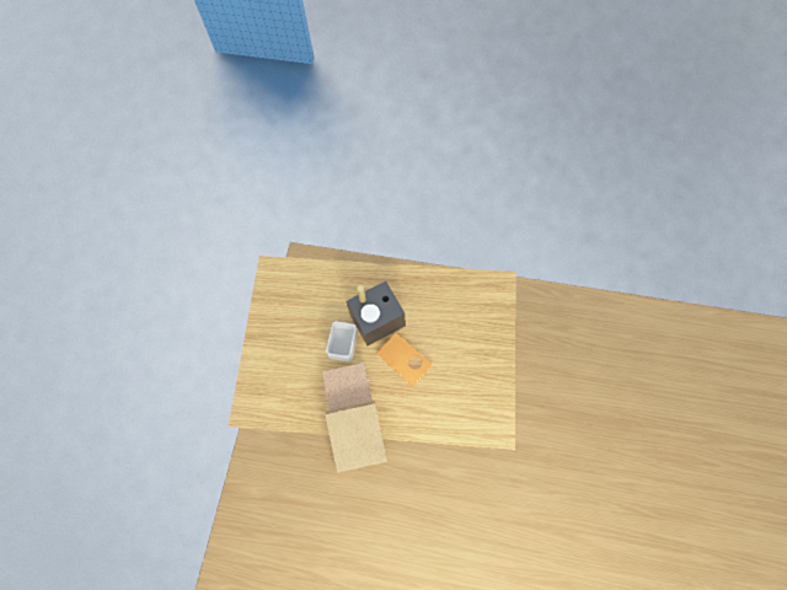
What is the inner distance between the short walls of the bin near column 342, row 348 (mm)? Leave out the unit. 61
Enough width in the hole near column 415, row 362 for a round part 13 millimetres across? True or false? true
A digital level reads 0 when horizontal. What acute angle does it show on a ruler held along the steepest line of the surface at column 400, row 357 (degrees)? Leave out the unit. 0
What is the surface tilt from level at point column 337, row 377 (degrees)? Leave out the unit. 0
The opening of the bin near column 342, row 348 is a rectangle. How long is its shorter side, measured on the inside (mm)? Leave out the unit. 42
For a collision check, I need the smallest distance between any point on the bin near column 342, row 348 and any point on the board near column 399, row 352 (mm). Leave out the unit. 44
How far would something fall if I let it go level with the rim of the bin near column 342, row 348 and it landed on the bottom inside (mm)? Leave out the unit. 32
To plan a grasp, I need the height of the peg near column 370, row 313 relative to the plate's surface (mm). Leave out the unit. 8
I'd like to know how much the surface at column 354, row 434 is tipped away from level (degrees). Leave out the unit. 23
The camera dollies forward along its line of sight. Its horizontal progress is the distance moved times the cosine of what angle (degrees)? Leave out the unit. 68
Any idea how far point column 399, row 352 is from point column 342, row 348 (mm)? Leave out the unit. 108
